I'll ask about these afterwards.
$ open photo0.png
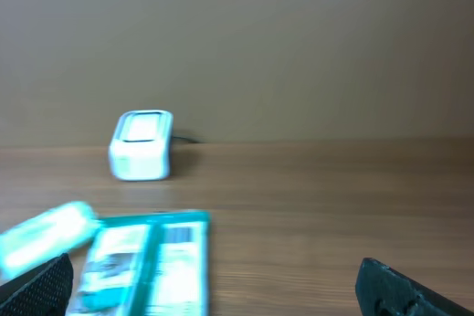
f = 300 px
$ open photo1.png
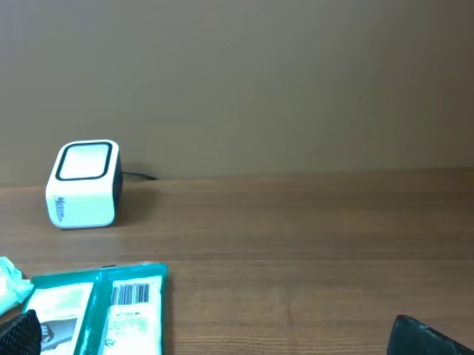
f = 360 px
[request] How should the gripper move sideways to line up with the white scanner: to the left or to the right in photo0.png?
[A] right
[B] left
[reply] [B] left
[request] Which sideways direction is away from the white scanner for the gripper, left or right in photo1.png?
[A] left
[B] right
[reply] [B] right
